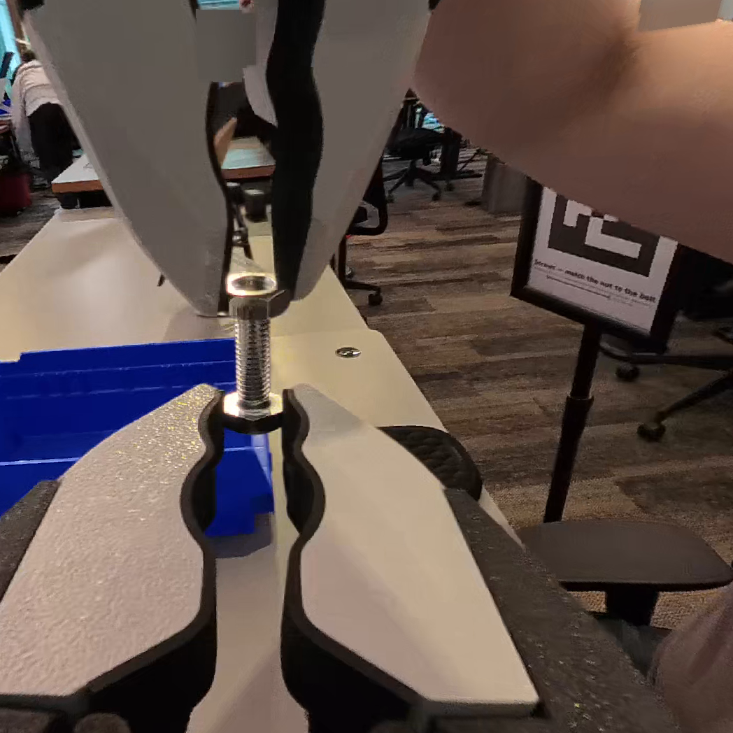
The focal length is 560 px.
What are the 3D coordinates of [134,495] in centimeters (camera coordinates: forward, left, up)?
(8.4, 3.9, -2.2)

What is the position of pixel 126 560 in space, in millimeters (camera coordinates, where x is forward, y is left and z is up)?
(72, 34, -28)

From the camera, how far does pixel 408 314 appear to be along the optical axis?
2.85m

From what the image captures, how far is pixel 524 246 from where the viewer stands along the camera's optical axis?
94.7 cm

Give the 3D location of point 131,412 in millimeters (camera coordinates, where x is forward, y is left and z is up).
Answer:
(598, 275, -56)

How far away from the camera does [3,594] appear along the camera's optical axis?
0.06m

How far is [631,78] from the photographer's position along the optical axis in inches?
12.98

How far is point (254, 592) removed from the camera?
1.374 ft

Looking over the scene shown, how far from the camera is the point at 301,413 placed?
114mm

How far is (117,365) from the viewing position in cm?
57.9

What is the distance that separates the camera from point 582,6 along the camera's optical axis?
30.1 centimetres

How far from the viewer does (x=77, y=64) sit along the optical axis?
8.1 cm
